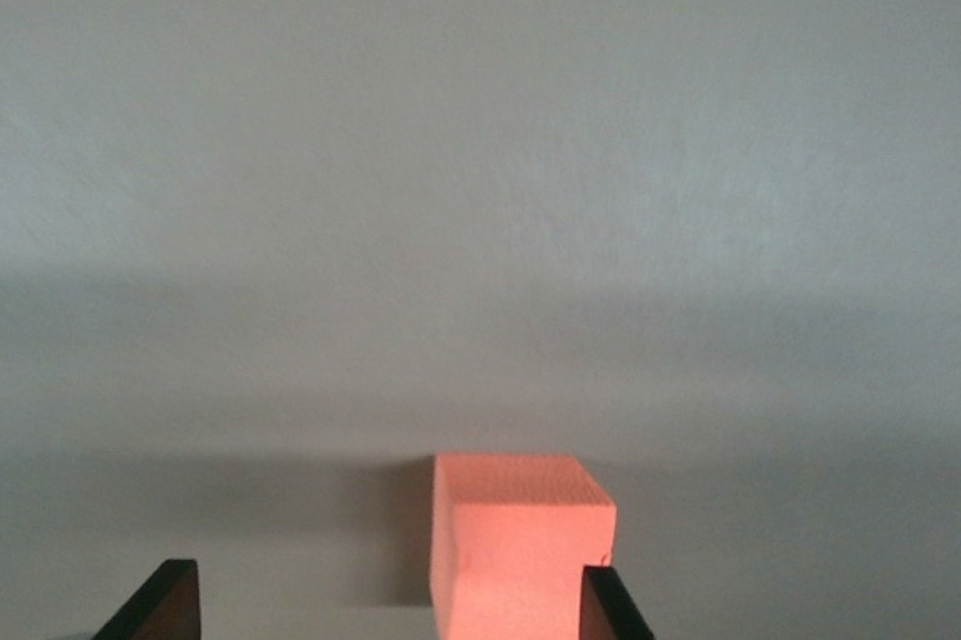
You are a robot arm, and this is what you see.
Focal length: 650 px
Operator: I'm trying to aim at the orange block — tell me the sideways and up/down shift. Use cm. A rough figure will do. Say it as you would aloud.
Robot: Four centimetres to the right; zero centimetres up
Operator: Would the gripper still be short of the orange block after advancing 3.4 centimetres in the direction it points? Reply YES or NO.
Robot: YES
